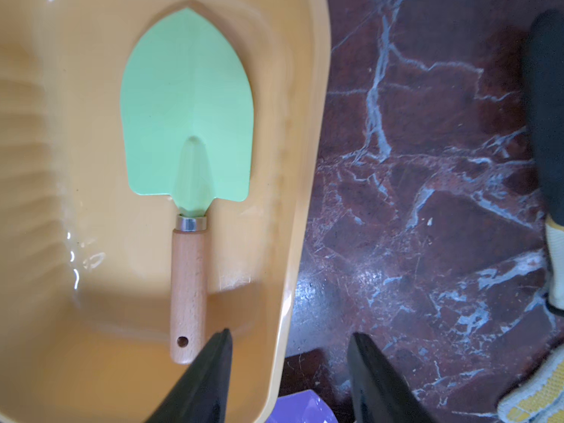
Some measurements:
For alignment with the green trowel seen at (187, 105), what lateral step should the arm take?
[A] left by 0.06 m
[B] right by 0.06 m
A
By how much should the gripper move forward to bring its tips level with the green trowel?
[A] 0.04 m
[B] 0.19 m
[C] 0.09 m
C
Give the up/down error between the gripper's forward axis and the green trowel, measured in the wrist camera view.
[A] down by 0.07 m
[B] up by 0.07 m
B
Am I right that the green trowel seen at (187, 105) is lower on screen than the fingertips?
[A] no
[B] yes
A
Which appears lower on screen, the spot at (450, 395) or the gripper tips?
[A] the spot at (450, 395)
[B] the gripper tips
A
